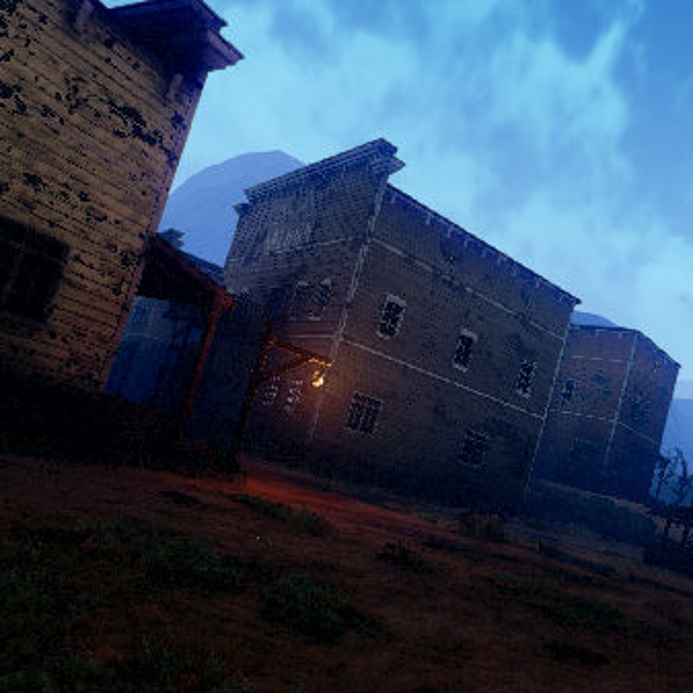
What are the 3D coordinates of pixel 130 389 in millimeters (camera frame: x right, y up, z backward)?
(-14633, -3259, -49041)

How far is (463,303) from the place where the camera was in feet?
91.2

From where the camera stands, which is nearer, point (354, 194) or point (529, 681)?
point (529, 681)

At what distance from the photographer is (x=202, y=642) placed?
13.0 feet

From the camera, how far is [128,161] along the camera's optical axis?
42.4 feet

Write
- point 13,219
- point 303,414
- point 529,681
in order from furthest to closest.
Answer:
point 303,414
point 13,219
point 529,681

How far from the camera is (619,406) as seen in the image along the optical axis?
40493mm

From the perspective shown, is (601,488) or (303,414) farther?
(601,488)

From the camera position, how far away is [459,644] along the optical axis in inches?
204

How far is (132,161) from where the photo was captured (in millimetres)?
12992

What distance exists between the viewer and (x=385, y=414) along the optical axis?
85.0 ft

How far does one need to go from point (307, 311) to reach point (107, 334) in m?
14.8

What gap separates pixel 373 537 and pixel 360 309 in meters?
15.4

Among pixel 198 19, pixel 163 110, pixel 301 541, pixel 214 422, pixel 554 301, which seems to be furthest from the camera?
pixel 554 301

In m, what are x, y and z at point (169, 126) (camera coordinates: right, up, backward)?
(-3.16, 4.04, -13.46)

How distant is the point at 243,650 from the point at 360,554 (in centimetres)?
492

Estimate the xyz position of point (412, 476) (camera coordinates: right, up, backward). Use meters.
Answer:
(2.81, -5.40, -26.78)

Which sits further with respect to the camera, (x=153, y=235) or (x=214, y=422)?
(x=214, y=422)

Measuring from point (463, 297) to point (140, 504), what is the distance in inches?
838

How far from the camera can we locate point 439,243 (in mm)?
27040

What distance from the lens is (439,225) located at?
27029mm

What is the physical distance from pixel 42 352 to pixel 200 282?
10.8ft

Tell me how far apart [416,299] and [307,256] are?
544cm
